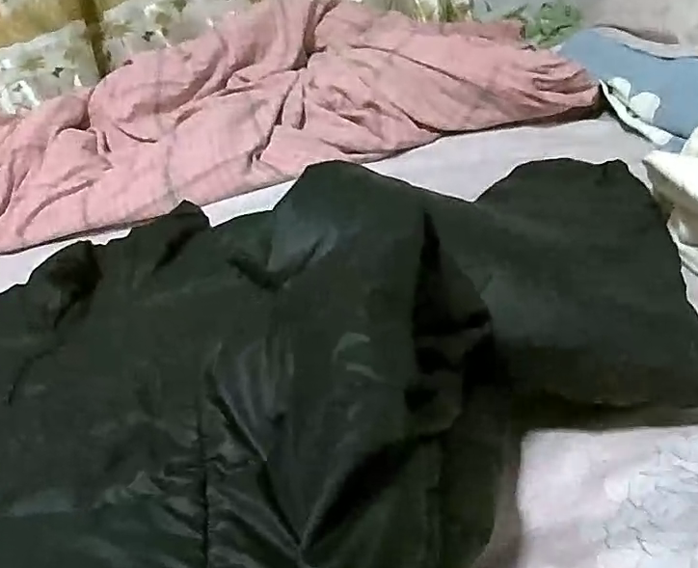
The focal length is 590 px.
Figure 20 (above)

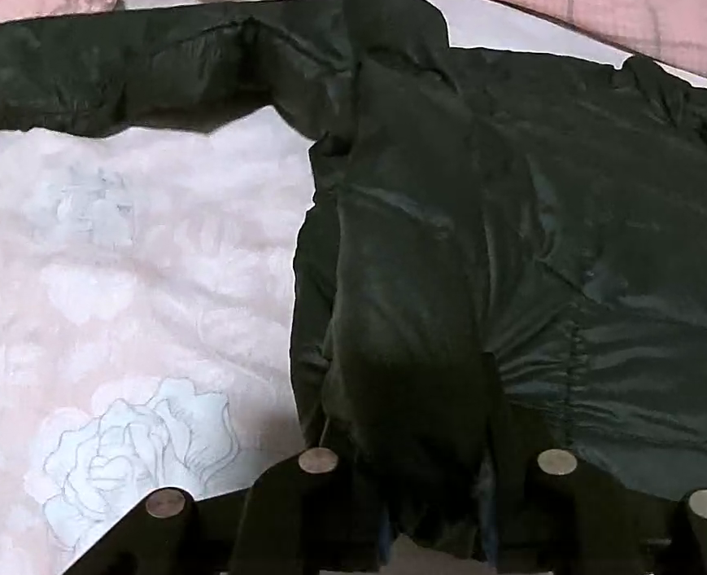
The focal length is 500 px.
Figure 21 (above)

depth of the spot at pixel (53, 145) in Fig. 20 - 29.9 in.
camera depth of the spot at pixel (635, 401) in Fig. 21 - 6.2 in.
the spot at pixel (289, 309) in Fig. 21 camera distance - 7.9 in.
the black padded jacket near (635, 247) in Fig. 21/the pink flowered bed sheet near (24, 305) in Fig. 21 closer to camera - The pink flowered bed sheet.
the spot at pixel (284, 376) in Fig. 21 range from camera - 7.0 in.
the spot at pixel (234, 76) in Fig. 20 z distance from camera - 33.1 in.
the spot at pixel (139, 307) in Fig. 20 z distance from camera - 15.2 in.
